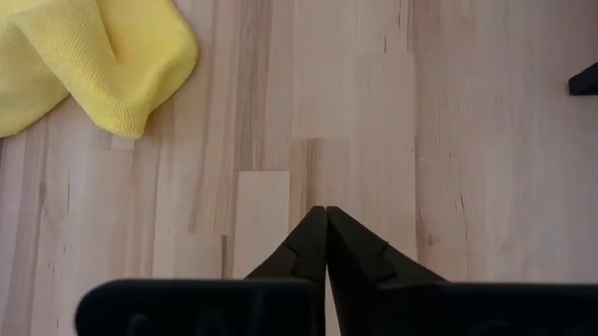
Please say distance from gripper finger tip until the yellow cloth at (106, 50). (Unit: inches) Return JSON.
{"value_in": 9.3}
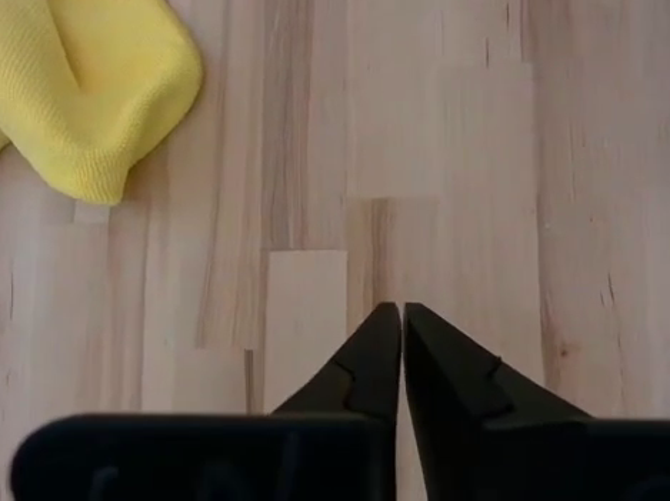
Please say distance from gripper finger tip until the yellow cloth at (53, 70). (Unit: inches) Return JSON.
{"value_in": 9.1}
